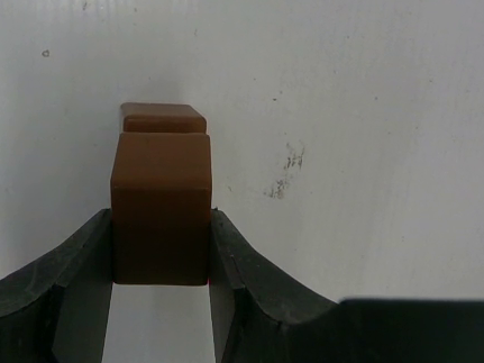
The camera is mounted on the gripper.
To set a sponge in the same half of the image as the held brown block near (162, 206), should the robot put it in the left or right half?

Left.

If the left and right halves of the photo were swapped, would the held brown block near (162, 206) end up in the right half?

Yes.

